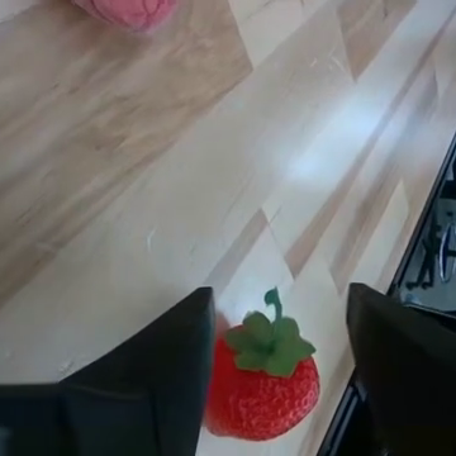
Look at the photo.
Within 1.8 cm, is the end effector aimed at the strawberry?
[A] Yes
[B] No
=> [B]
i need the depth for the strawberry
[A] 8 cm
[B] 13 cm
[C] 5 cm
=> [B]
